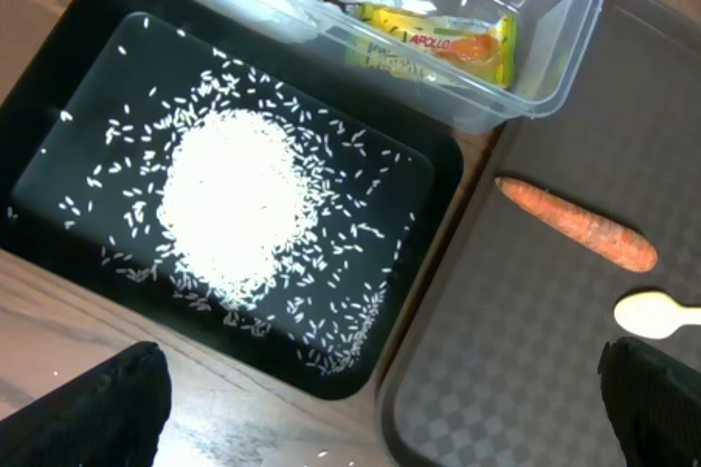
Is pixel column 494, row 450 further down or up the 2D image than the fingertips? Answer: down
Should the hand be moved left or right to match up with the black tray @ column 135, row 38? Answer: left
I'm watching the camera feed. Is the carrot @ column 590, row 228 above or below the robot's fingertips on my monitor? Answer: above
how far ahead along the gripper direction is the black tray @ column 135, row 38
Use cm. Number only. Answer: 29.2
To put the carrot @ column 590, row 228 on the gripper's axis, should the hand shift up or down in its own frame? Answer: down
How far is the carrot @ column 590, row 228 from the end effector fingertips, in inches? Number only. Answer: 12.7
